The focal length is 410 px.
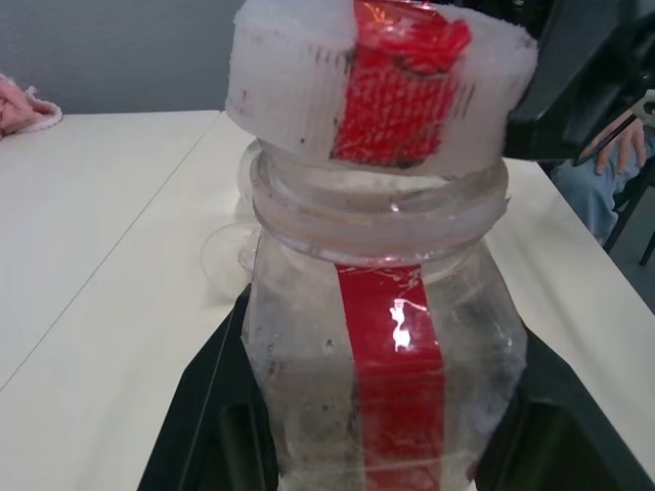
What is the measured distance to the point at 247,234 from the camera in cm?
34.4

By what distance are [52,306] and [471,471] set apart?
0.319 metres

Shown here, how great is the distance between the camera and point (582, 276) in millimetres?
286

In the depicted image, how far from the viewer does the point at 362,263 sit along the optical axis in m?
0.060

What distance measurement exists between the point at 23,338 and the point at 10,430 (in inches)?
2.87

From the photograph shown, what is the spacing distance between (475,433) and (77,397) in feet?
0.805

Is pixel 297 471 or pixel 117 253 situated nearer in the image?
pixel 297 471

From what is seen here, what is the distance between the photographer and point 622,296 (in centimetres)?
26.9

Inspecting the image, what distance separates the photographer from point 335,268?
61 millimetres

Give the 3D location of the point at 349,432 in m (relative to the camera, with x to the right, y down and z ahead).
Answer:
(0.003, 0.028, 0.061)

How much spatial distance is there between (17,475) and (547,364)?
0.250 m

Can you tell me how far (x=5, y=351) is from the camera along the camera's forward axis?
26.1 cm

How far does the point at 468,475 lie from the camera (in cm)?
6.5

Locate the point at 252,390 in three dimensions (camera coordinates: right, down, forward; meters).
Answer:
(-0.011, 0.021, 0.059)

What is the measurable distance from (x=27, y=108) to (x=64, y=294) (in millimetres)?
446

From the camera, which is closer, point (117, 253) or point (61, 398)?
point (61, 398)

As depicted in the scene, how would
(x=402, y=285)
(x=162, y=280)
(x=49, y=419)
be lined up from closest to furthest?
(x=402, y=285)
(x=49, y=419)
(x=162, y=280)

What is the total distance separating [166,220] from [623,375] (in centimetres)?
36.3

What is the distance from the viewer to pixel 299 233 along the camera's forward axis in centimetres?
5.9

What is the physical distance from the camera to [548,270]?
293mm

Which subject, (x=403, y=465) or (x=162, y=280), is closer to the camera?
(x=403, y=465)

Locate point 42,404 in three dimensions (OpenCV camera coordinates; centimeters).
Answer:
(-16.4, 9.0, 22.8)

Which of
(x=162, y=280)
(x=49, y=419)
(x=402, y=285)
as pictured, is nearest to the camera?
(x=402, y=285)
